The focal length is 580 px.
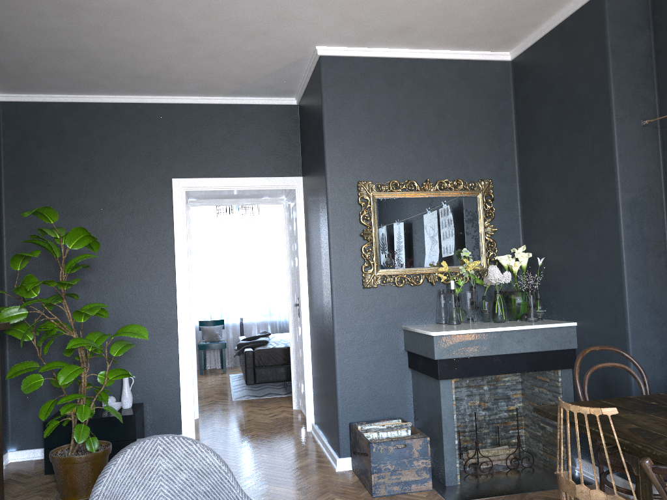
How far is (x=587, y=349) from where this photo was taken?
292 centimetres

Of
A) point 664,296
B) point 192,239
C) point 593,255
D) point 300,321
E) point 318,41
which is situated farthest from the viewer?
point 192,239

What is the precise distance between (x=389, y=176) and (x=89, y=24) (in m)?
2.20

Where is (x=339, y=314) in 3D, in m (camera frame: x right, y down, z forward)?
(0.04, 0.39, 4.09)

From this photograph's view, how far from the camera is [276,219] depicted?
32.0ft

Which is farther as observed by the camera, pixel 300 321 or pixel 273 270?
pixel 273 270

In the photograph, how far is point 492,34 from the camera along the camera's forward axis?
4.08 metres

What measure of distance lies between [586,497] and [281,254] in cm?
796

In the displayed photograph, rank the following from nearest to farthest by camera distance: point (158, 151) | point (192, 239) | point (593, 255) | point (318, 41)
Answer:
1. point (593, 255)
2. point (318, 41)
3. point (158, 151)
4. point (192, 239)

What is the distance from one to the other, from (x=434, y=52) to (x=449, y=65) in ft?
0.51

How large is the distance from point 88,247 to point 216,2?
6.22 ft

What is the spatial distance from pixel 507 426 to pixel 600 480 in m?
1.50

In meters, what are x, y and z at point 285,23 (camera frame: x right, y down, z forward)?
(-0.31, -1.53, 3.74)

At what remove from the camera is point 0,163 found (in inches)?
187

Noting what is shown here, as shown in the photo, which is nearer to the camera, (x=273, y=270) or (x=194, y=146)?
(x=194, y=146)

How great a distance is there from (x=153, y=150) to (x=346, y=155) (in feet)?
6.13

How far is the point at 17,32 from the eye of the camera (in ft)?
12.1

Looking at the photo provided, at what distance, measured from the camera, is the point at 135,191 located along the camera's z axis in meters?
4.96

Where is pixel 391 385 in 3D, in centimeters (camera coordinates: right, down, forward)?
(41, 91, 414)

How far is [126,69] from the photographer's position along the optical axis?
437 cm

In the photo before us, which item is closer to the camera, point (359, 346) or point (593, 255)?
point (593, 255)

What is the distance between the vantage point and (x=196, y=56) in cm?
420

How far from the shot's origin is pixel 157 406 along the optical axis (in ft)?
16.1
